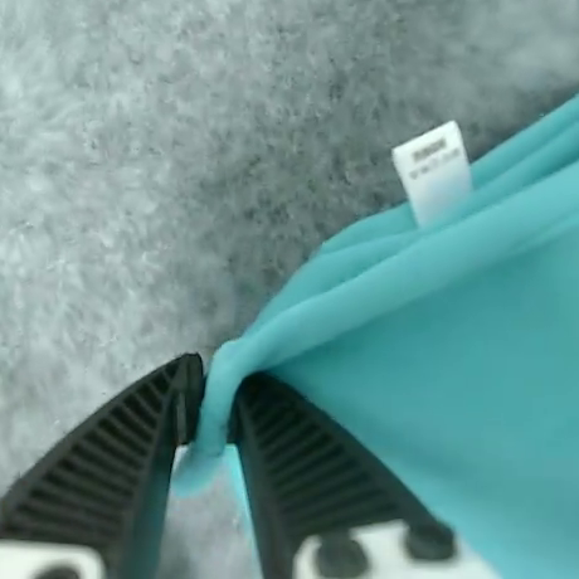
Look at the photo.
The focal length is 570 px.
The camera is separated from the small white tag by 123 millimetres.
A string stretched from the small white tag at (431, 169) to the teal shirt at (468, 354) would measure 41 millimetres.
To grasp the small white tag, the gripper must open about 14 millimetres.
